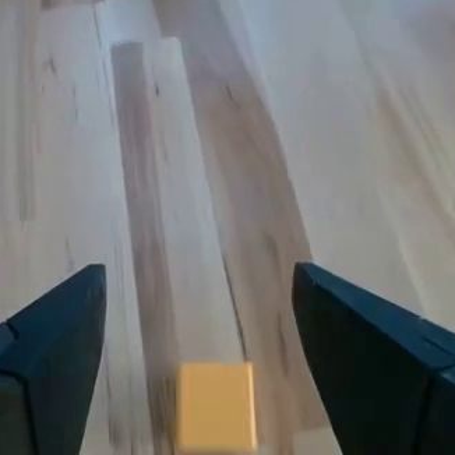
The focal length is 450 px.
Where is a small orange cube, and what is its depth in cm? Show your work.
Location: (215, 402)
Edges: (176, 408), (254, 408)
Span in the image = 254 - 176 = 78 px
Actual span ~ 2.9 cm
Depth = focal length * actual span / span in the image = 450 * 2.9 / 78 = 16.7 cm
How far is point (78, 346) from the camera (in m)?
0.081
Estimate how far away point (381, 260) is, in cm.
22.0
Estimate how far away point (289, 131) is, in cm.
25.2
